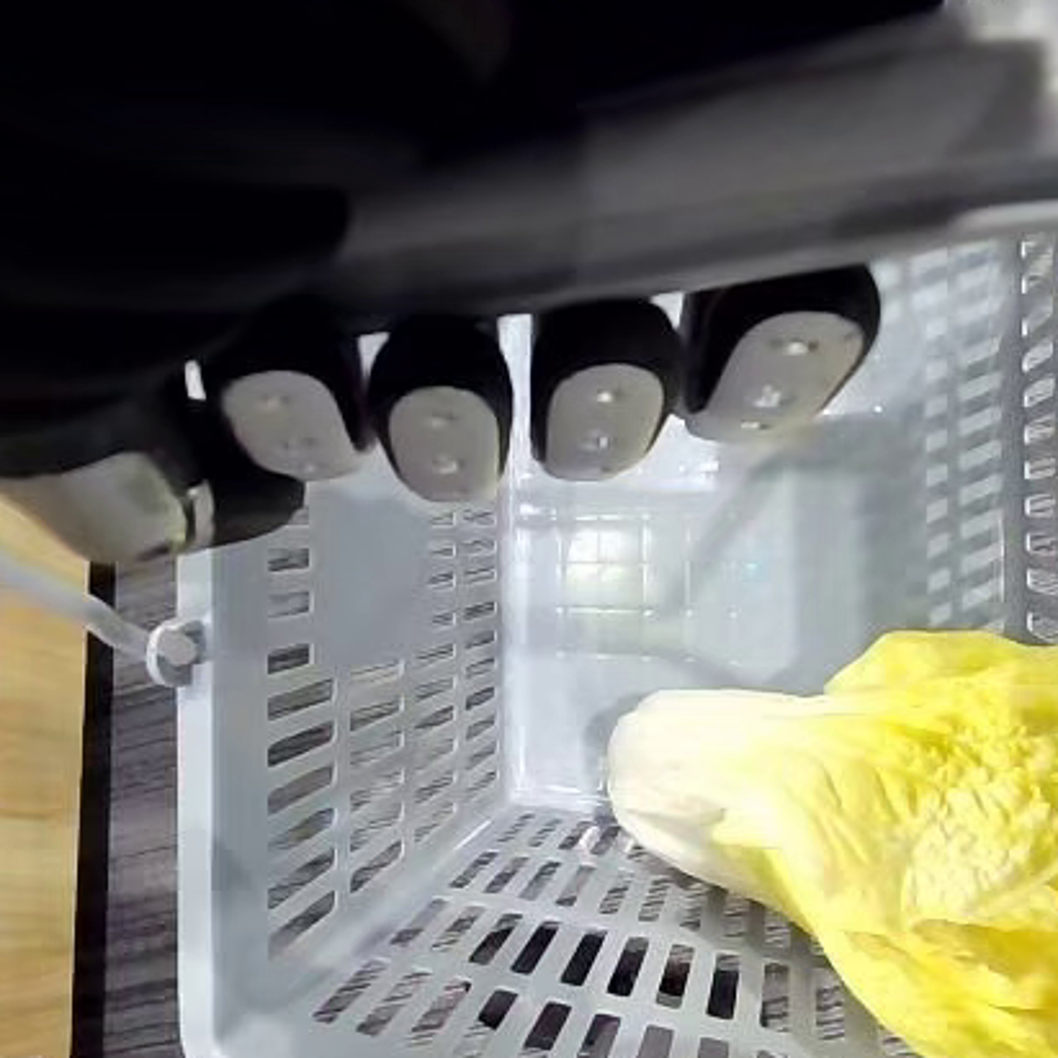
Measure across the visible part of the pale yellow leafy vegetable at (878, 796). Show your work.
Physical size ≈ 11.3 cm
Edges: (876, 1012), (881, 639)
Size in pixels = √((881 - 876)² + (1012 - 639)²) = 373 px
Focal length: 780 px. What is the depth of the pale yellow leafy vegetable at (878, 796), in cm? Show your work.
Distance from the camera = focal length · physical size / size in pixels = 780 · 11.3 / 373 = 23.6 cm
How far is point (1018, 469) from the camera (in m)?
0.284
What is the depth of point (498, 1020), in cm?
22.2
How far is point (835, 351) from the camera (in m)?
0.077
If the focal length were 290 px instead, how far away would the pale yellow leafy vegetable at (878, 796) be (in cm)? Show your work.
Distance from the camera = focal length · physical size / size in pixels = 290 · 11.3 / 373 = 8.8 cm
